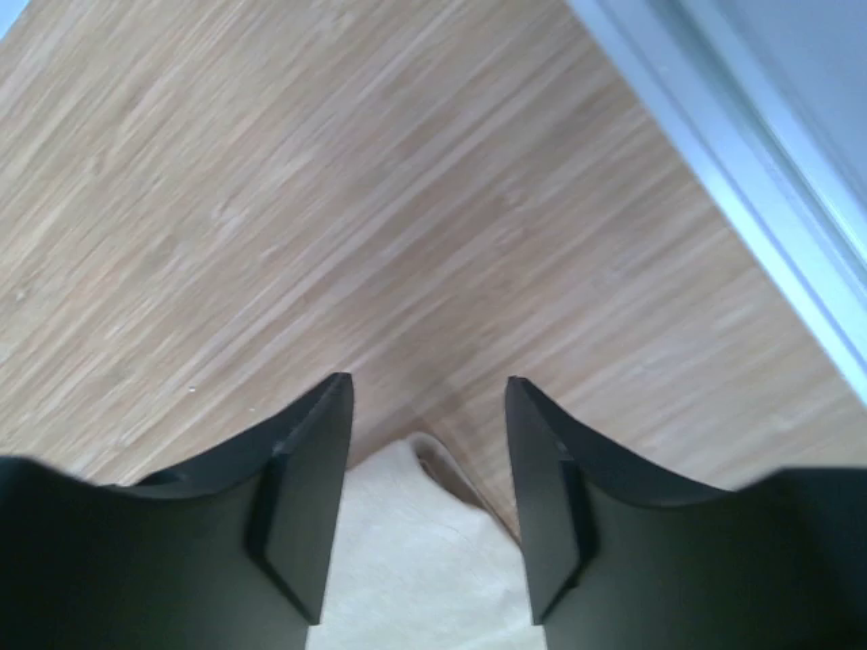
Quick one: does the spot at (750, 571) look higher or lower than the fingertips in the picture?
lower

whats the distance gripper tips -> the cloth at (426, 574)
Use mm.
about 100 millimetres

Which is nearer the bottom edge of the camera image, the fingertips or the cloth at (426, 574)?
the cloth at (426, 574)

